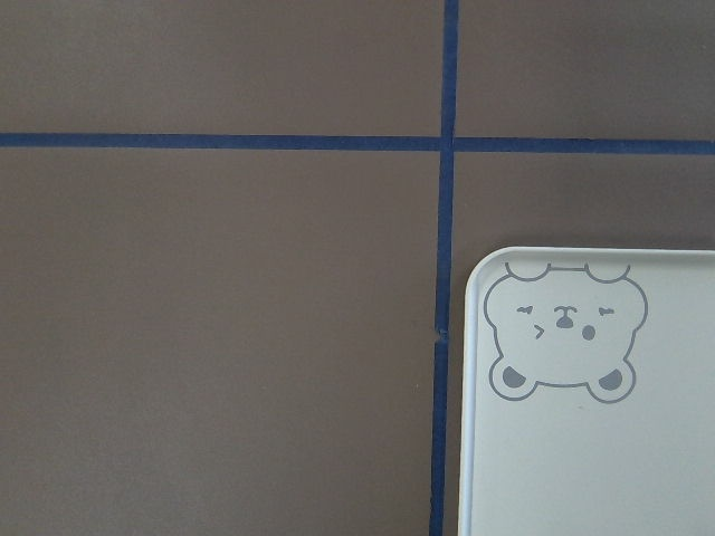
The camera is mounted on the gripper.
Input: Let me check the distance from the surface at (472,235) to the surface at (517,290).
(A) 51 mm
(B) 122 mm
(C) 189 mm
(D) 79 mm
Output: A
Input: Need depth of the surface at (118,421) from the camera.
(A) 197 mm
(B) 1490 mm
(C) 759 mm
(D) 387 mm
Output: D
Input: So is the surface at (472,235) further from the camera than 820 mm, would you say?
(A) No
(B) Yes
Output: A
